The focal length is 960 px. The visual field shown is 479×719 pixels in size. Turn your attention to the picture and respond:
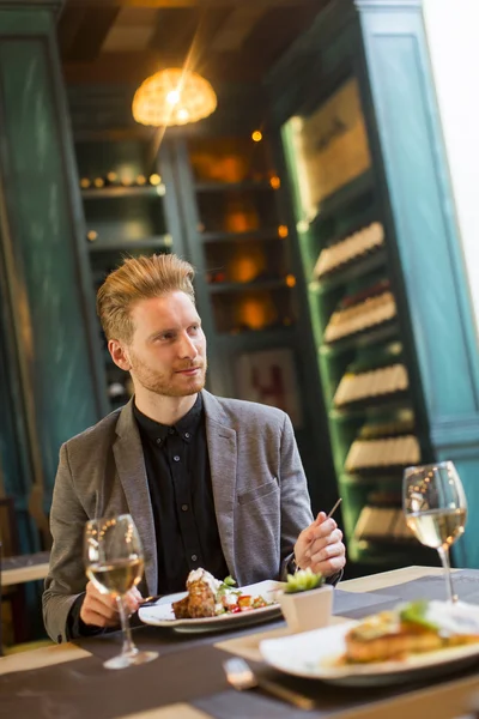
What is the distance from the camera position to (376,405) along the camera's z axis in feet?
19.2

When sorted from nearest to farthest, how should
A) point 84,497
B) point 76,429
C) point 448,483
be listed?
1. point 448,483
2. point 84,497
3. point 76,429

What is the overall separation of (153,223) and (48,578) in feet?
16.0

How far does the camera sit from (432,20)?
564 centimetres

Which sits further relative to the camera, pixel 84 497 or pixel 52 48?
pixel 52 48

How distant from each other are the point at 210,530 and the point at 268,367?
4613mm

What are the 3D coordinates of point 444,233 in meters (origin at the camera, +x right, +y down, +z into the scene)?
(1.17, -0.72, 5.45)

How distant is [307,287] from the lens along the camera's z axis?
6.59m

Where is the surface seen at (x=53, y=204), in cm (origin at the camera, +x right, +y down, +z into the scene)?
(-104, -87, 536)

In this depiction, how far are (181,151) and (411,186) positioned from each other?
6.04 ft

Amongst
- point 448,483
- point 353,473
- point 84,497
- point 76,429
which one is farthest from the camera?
point 353,473

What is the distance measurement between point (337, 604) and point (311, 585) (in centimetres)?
24

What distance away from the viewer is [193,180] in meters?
6.64

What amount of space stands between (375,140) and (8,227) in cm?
211

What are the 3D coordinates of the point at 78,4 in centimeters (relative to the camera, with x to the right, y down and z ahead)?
(-93, -205, 555)

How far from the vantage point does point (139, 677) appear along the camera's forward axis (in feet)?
4.27

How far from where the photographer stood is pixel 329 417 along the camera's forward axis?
21.4ft

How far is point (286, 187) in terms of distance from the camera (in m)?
6.73

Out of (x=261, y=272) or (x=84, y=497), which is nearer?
(x=84, y=497)

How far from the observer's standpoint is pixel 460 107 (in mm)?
5559

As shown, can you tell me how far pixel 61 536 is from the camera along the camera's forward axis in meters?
2.06

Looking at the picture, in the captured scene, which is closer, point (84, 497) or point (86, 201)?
point (84, 497)

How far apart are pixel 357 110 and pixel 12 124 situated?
205 centimetres
